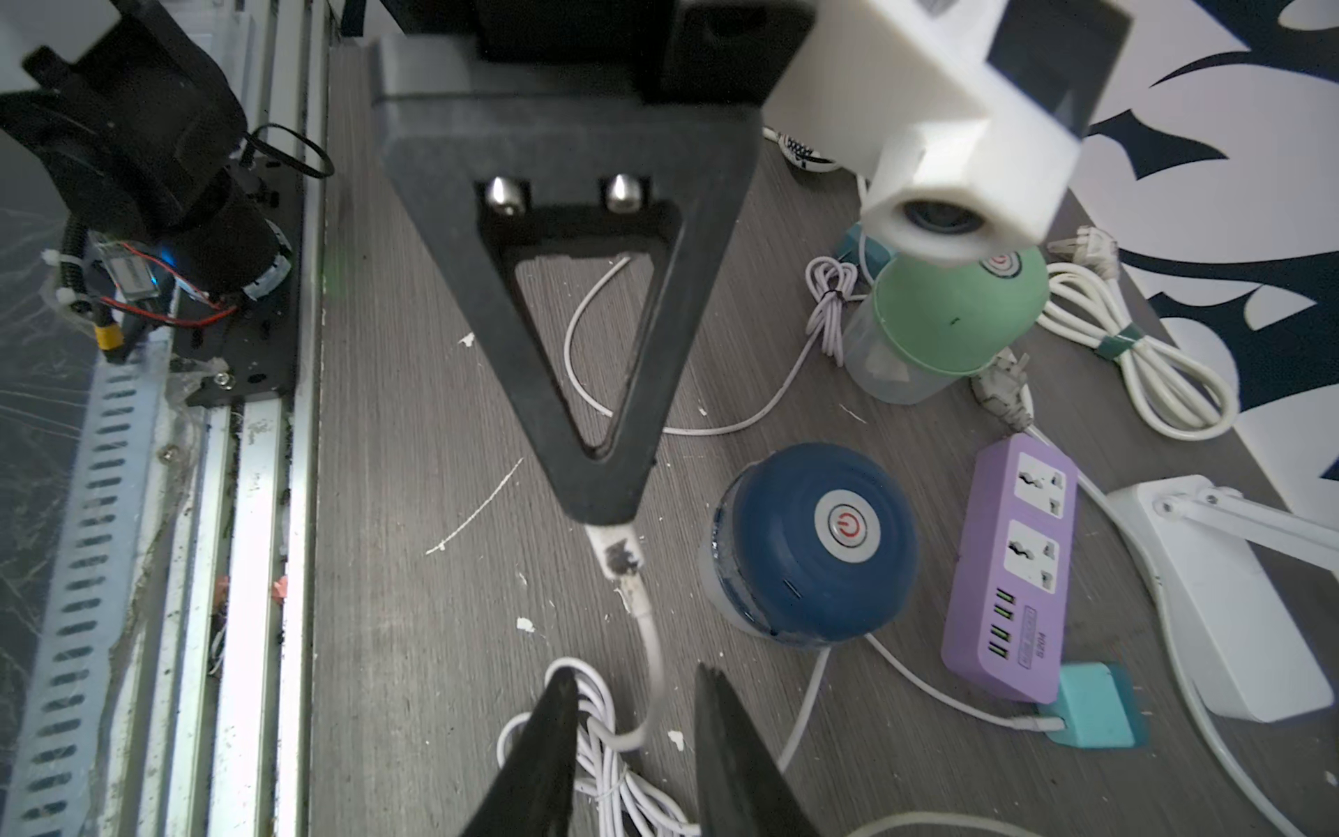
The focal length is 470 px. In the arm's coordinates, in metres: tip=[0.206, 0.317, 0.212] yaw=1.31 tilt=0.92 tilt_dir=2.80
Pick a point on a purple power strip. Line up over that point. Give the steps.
Purple power strip: pixel (1011, 579)
Spot straight below the gripper: (609, 675)
Gap right in the picture ≈ 0.244 m
Gap up in the picture ≈ 0.052 m
Picture right, in the arm's axes = (cos(yaw), sin(yaw)) = (cos(1.31), sin(1.31)) = (0.258, 0.966)
Picture up, in the arm's axes = (-sin(yaw), cos(yaw)) = (-0.966, 0.258)
Move = gap right · picture right + gap up · picture up = 0.244 · (0.258, 0.966) + 0.052 · (-0.966, 0.258) = (0.013, 0.249) m
New position = tip + move = (0.206, 0.317) + (0.013, 0.249) = (0.219, 0.566) m
Length of the move = √(0.013² + 0.249²) = 0.249 m
Already lined up (within 0.02 m)? 0.249 ≥ 0.02, so no
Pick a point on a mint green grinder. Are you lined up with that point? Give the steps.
Mint green grinder: pixel (932, 323)
Spot straight below the gripper: (609, 675)
Gap right in the picture ≈ 0.183 m
Gap up in the picture ≈ 0.179 m
Picture right, in the arm's axes = (cos(yaw), sin(yaw)) = (cos(1.31), sin(1.31)) = (0.258, 0.966)
Picture up, in the arm's axes = (-sin(yaw), cos(yaw)) = (-0.966, 0.258)
Move = gap right · picture right + gap up · picture up = 0.183 · (0.258, 0.966) + 0.179 · (-0.966, 0.258) = (-0.126, 0.223) m
New position = tip + move = (0.206, 0.317) + (-0.126, 0.223) = (0.080, 0.540) m
Length of the move = √((-0.126)² + 0.223²) = 0.256 m
Lined up (within 0.02 m)? 0.256 ≥ 0.02, so no
